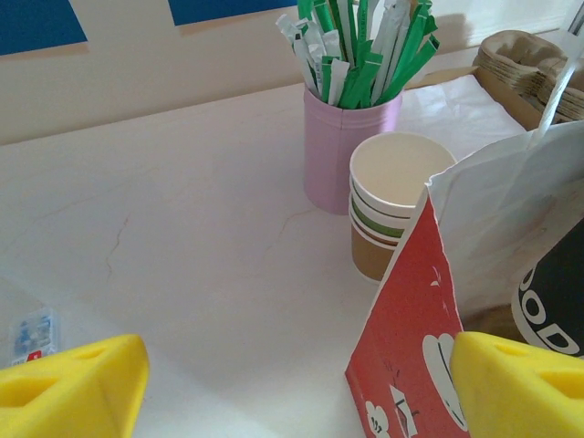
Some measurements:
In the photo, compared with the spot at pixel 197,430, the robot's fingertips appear higher.
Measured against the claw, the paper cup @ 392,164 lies right.
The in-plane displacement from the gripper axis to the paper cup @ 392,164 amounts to 8.9 cm to the right and 2.6 cm down.
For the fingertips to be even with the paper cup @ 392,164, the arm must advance 25.0 cm.
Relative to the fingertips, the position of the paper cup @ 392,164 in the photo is higher.
